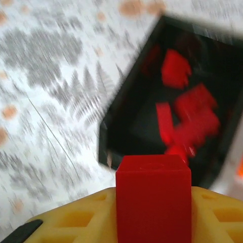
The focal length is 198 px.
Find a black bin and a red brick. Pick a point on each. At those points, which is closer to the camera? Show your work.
Black bin: pixel (134, 121), depth ~ 25.9 cm
Red brick: pixel (153, 187), depth ~ 7.6 cm
Comparison: 7.6 < 25.9
Answer: red brick
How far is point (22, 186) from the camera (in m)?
0.261
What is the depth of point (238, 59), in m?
0.214
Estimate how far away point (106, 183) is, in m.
0.251
